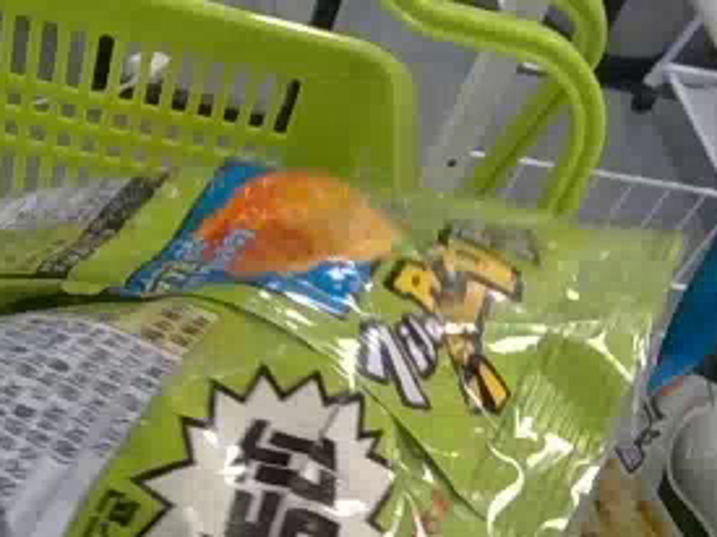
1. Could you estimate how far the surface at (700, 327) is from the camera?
Roughly 49.6 cm.
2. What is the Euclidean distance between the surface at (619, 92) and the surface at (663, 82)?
Around 9.1 cm, point to point.
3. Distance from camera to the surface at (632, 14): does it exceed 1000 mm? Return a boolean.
true
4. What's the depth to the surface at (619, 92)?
Roughly 222.8 cm from the viewpoint.
